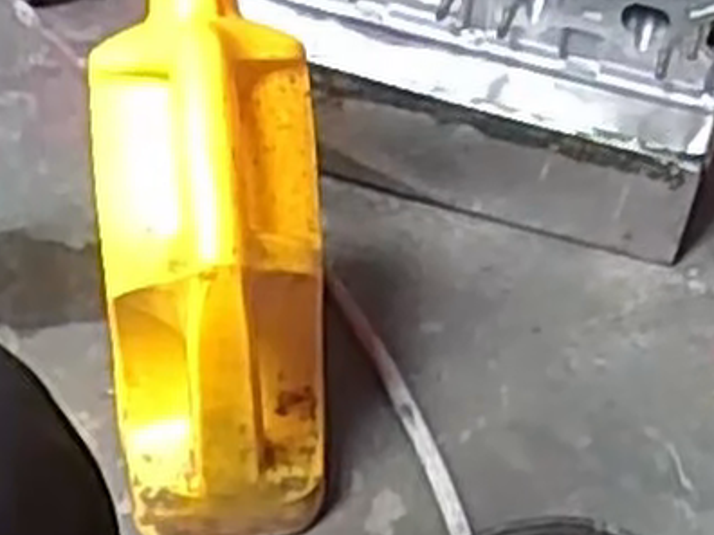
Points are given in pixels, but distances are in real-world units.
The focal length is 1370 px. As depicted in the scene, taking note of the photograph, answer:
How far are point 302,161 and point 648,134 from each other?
0.335m

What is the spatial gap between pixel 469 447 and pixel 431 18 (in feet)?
1.012

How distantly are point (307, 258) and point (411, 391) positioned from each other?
23.7 centimetres

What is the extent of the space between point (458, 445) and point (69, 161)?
0.375 metres

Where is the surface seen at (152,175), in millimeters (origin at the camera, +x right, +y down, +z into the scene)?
(-106, -49, 732)

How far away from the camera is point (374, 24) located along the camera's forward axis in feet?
3.310

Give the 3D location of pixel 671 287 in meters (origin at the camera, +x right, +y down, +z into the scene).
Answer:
(0.234, 0.015, 1.010)

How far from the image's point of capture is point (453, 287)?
39.44 inches

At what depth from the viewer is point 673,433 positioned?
0.923 m

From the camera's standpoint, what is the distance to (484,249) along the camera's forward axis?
1.027m

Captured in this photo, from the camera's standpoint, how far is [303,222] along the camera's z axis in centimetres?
75.4

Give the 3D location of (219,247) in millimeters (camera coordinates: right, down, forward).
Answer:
(-66, -10, 679)

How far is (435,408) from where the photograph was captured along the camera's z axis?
0.940m

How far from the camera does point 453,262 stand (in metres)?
1.021

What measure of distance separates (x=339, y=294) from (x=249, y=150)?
0.851 feet

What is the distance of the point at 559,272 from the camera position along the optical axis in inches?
39.80

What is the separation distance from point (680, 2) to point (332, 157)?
0.945ft

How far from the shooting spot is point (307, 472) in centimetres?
83.1
